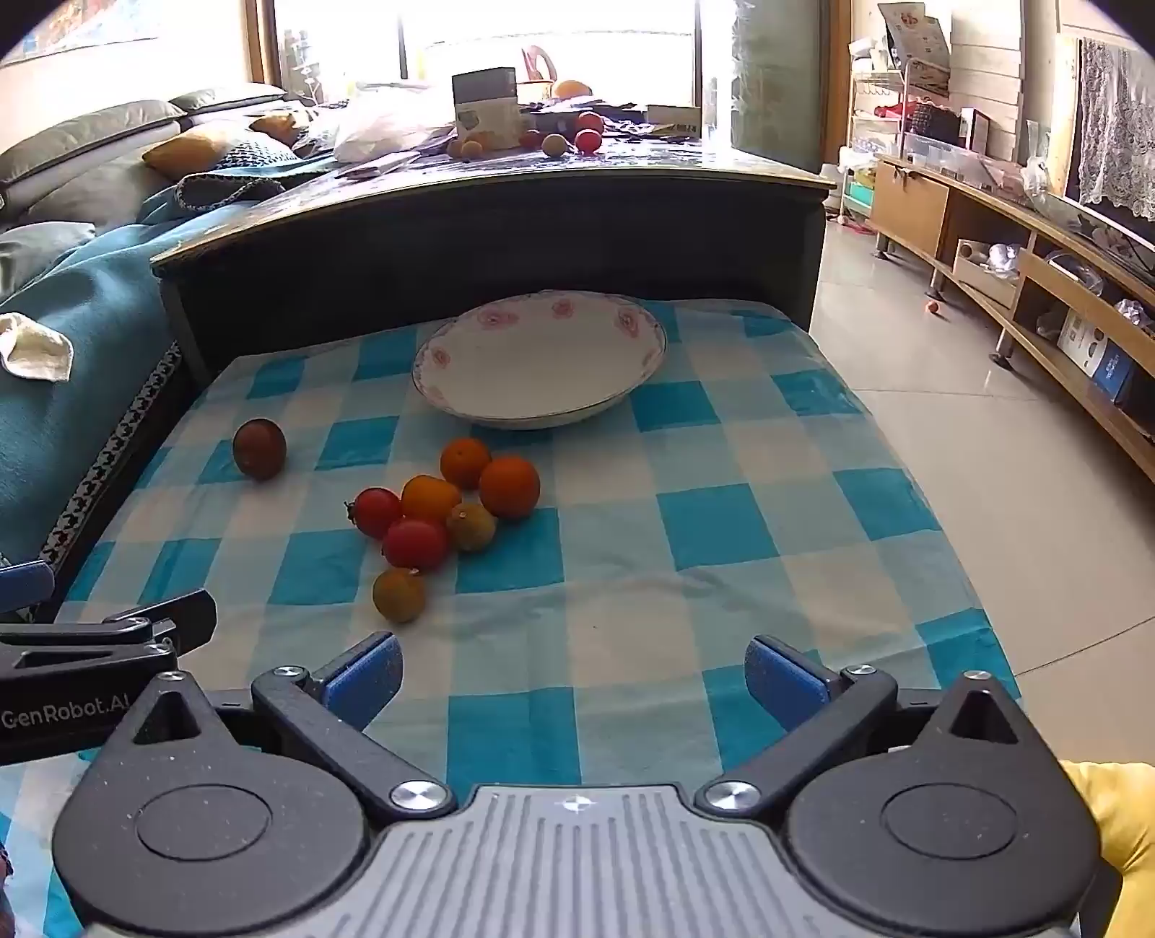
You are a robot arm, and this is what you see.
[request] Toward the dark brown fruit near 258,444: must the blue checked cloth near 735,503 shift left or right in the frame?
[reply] left
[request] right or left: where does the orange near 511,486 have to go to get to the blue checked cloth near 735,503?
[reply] right
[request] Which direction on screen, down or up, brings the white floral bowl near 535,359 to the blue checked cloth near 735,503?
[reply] down
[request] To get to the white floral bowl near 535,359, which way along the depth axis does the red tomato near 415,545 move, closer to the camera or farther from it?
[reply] farther
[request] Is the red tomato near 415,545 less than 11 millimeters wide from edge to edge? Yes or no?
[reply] no
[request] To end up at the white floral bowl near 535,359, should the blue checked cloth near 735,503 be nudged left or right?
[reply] left
